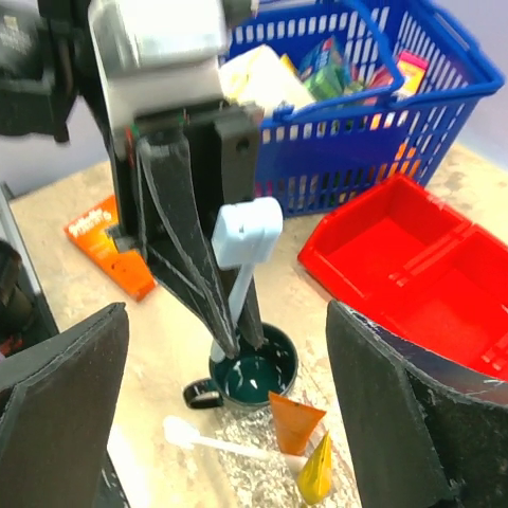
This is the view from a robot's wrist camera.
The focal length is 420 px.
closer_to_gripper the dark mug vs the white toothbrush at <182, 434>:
the white toothbrush
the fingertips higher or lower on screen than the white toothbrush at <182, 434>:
higher
